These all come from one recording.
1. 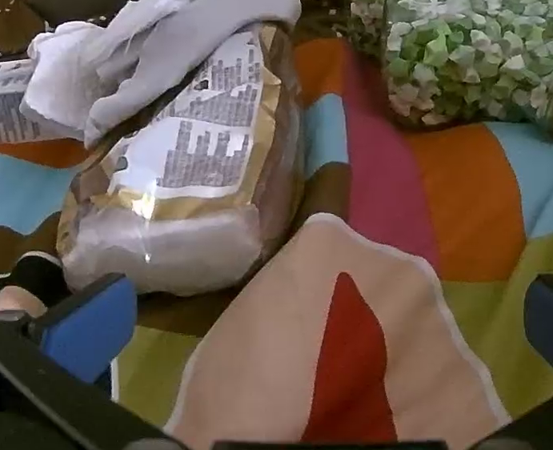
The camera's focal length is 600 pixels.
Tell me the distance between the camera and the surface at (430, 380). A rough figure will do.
17 cm
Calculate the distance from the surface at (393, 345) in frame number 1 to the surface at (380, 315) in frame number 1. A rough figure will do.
1 cm
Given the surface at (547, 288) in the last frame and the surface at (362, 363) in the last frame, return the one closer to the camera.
the surface at (547, 288) in the last frame
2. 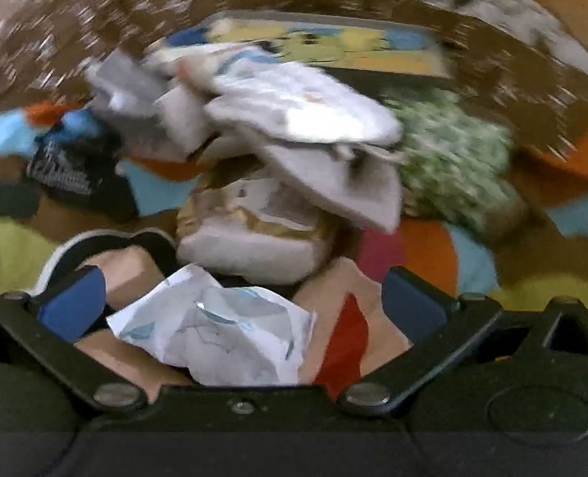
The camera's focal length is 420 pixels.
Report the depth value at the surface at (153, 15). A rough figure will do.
58 cm
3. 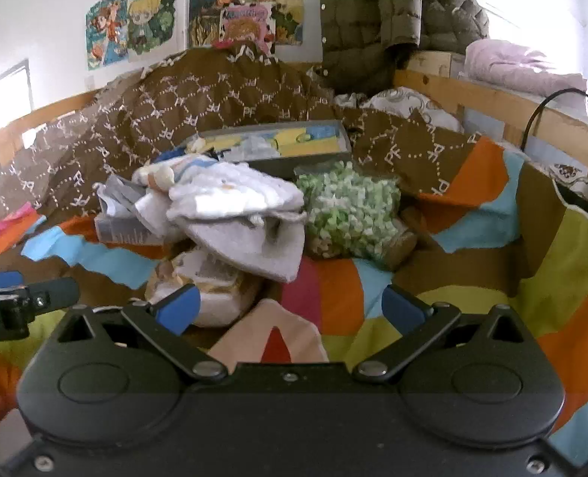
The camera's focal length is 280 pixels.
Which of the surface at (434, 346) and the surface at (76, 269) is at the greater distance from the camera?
the surface at (76, 269)
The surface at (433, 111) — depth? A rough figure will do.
52 cm
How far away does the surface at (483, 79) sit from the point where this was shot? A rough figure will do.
38 cm
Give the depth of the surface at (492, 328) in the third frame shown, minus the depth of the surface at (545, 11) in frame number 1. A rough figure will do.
-17 cm
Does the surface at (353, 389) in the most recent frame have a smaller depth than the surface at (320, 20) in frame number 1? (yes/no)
yes
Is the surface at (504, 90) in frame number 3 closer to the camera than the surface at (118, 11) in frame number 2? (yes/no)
yes
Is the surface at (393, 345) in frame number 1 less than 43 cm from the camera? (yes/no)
yes
